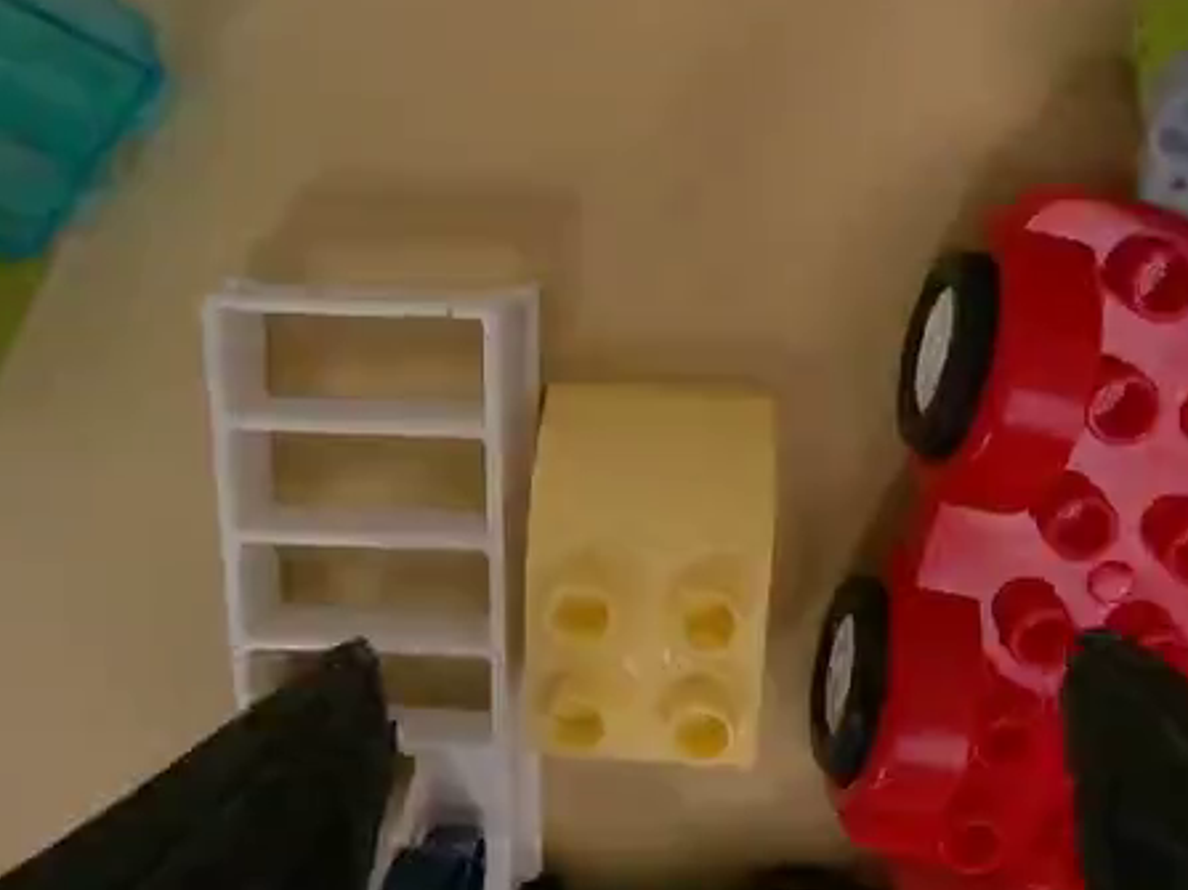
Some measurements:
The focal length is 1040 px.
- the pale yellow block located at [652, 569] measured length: 5.1cm.
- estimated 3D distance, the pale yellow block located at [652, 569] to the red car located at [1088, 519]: 5.7cm.
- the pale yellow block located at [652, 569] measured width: 3.2cm.
